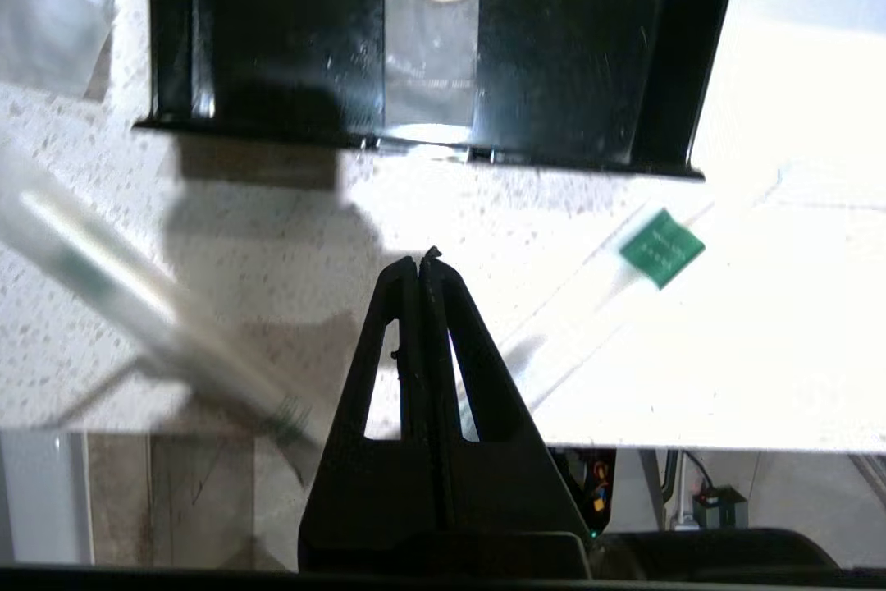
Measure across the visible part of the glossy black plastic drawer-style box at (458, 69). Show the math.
True span ≈ 22.6 cm
Endpoints: (152, 47), (705, 88)
Apparent span = √((705 - 152)² + (88 - 47)²) = 555 px
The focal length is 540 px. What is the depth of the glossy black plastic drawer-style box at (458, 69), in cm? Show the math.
Distance = focal length · true span / apparent span = 540 · 22.6 / 555 = 22.0 cm
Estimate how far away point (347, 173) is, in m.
0.241
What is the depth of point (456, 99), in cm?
23.3
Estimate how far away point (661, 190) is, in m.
0.245
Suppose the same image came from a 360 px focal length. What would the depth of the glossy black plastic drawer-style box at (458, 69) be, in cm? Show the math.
Distance = focal length · true span / apparent span = 360 · 22.6 / 555 = 14.7 cm
